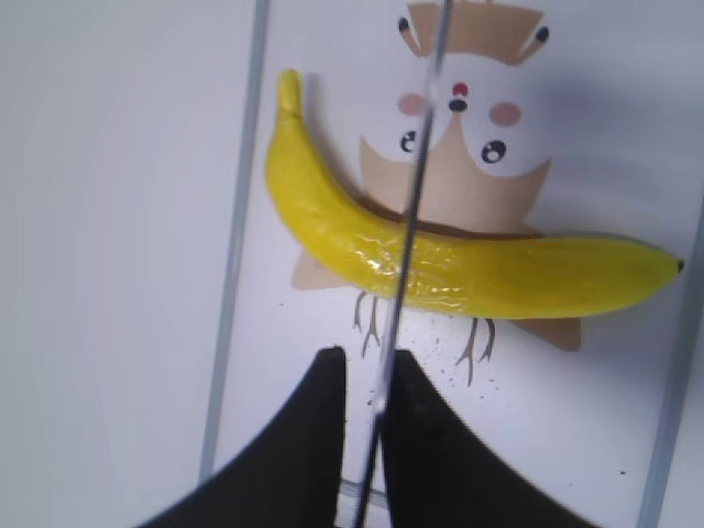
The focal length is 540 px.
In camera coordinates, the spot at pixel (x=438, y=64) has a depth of 9.3 in.
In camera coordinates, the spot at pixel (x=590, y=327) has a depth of 8.9 in.
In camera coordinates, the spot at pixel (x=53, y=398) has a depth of 12.6 in.
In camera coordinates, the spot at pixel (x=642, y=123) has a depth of 8.5 in.
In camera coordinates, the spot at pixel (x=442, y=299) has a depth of 8.4 in.
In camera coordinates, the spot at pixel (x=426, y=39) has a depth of 9.4 in.
